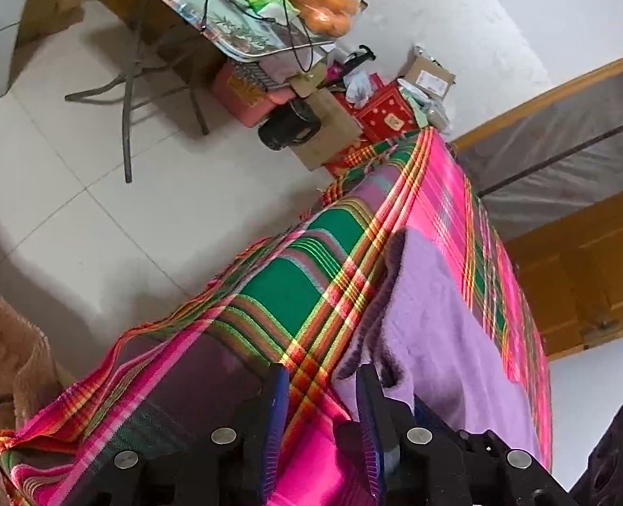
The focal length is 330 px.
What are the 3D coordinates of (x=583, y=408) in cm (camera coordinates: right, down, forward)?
(114.5, 61.8, 90.5)

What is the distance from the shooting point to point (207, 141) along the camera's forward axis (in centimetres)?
113.0

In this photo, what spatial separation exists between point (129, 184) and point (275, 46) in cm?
57.4

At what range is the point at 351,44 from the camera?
1.338m

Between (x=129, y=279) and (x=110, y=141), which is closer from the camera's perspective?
(x=129, y=279)

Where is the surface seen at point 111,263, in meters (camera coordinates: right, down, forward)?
(-0.508, 0.015, 0.726)

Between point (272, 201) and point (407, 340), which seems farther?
point (272, 201)

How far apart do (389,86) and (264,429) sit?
4.655 ft

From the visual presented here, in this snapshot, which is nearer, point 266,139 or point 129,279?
point 129,279

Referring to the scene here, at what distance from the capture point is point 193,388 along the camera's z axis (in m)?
0.111

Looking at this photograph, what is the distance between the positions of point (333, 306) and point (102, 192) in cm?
86.3

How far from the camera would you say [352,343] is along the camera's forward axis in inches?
6.99

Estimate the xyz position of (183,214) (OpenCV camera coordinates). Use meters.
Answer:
(-0.387, -0.124, 0.943)

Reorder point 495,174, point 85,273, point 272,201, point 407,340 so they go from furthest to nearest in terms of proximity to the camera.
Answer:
point 495,174 → point 272,201 → point 85,273 → point 407,340

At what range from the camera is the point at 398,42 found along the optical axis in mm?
1264

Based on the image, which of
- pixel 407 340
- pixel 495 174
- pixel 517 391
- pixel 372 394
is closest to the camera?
pixel 372 394

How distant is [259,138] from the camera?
4.402 feet

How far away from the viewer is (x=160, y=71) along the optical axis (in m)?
1.040

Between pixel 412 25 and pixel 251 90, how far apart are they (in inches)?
31.21

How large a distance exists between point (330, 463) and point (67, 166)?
969 millimetres

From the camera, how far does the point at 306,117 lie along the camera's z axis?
4.133 feet

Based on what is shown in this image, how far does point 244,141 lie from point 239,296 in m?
1.237

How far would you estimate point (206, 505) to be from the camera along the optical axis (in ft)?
0.162
